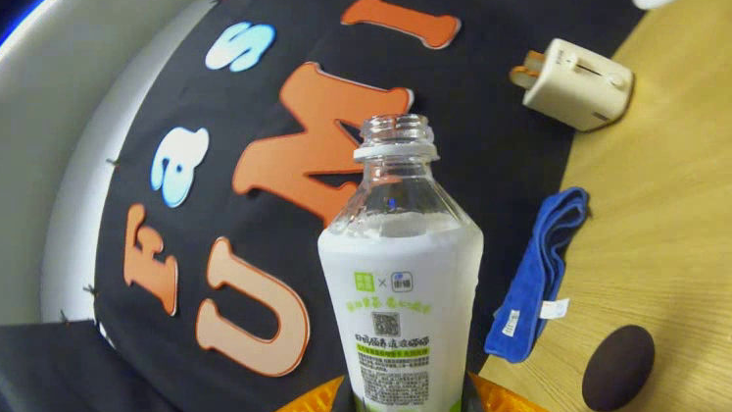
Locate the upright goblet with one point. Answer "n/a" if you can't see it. n/a
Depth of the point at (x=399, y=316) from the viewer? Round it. 9 centimetres
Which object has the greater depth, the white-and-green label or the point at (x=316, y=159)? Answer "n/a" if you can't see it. The point at (x=316, y=159)
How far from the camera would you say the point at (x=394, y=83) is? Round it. 64 centimetres
